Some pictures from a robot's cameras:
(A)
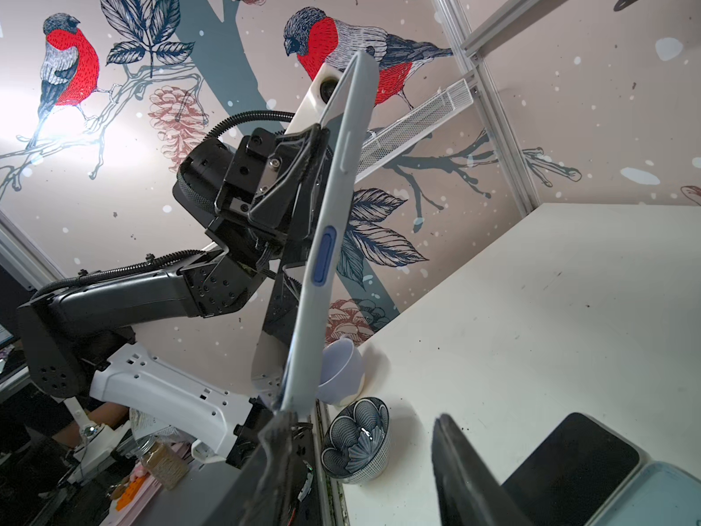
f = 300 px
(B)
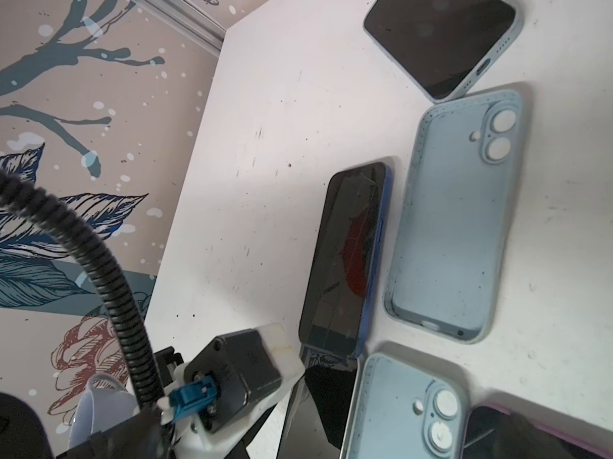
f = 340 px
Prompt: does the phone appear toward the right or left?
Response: right

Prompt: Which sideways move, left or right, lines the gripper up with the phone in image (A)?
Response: right

